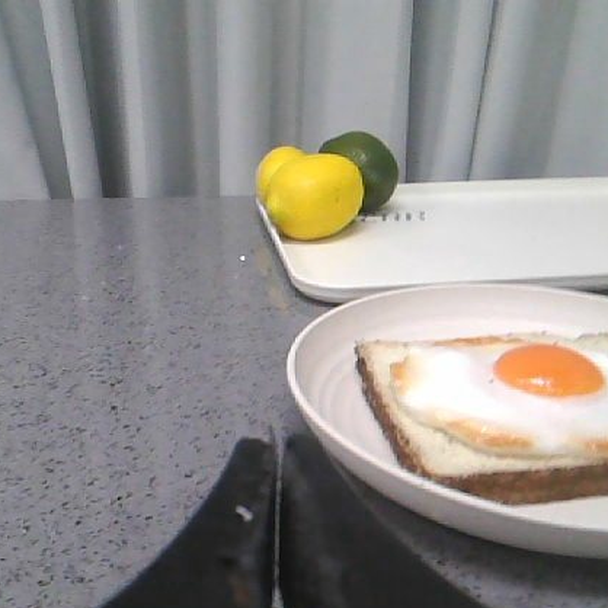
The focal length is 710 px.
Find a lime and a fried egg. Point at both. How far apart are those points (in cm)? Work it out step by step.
Lime: pixel (361, 146), depth ~ 59.6 cm
Fried egg: pixel (509, 396), depth ~ 27.1 cm
Gap across the image ~ 17.3 cm
Depth gap = 59.6 - 27.1 = 32.5 cm
Straight-line distance = sqrt(gap across the image**2 + depth gap**2) = sqrt(17.3**2 + 32.5**2) = 36.8 cm
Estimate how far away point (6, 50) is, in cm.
63.6
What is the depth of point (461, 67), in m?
0.683
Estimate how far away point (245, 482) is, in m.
0.104
